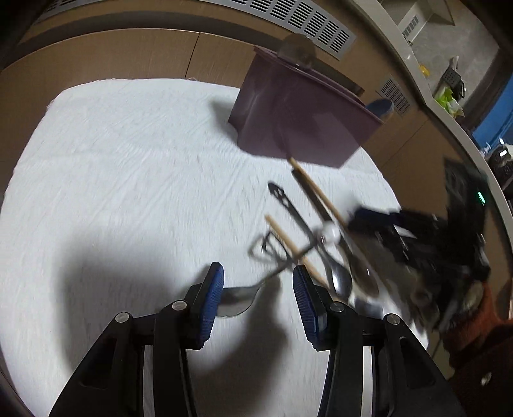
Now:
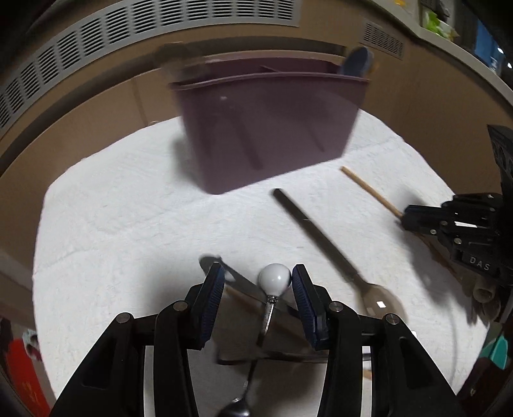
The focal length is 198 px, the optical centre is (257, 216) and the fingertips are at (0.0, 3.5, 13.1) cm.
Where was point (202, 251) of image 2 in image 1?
[237, 191]
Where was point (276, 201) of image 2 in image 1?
[294, 177]
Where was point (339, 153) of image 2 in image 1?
[338, 166]
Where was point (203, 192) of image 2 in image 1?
[238, 148]
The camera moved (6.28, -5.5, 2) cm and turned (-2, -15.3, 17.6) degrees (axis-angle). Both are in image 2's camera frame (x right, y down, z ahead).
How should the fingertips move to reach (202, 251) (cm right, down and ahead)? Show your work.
Match in image 1: (237, 191)
Lens distortion: small
Without the rotation = (237, 191) rotated by (2, 15.3, -17.6) degrees = (282, 183)
Parallax in x = 282 − 202 = 80 px
Pixels from centre = 282 − 257 = 25 px
Depth = (focal length × move right − pixels from centre × move ahead) / parallax = (198 × 6.28 − 25 × 2) / 80 = (1243.44 − 50) / 80 = 1193.44 / 80 = 14.9 cm
Right of the camera ≈ -4.3 cm
Down from the camera ≈ 2.7 cm
From the fingertips = (right, down, depth) − fingertips = (-4.3, 2.7, 14.9) − (0.0, 3.5, 13.1) = (-4.3, -0.8, 1.8) cm
Between the fingers? no
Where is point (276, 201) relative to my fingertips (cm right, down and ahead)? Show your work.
Match in image 1: (294, 177)
Lens distortion: small
Without the rotation = (294, 177) rotated by (2, 15.3, -17.6) degrees = (336, 147)
Parallax in x = 336 − 276 = 60 px
Pixels from centre = 336 − 257 = 79 px
Depth = (focal length × move right − pixels from centre × move ahead) / parallax = (198 × 6.28 − 79 × 2) / 60 = (1243.44 − 158) / 60 = 1085.44 / 60 = 18.1 cm
Right of the camera = (x − centre x) × depth / focal length = (276 − 257) × 18.1 / 198 = 1.7 cm
Down from the camera = (y − centre y) × depth / focal length = (201 − 216) × 18.1 / 198 = -1.4 cm
From the fingertips = (right, down, depth) − fingertips = (1.7, -1.4, 18.1) − (0.0, 3.5, 13.1) = (1.7, -4.9, 5.0) cm
Between the fingers? no
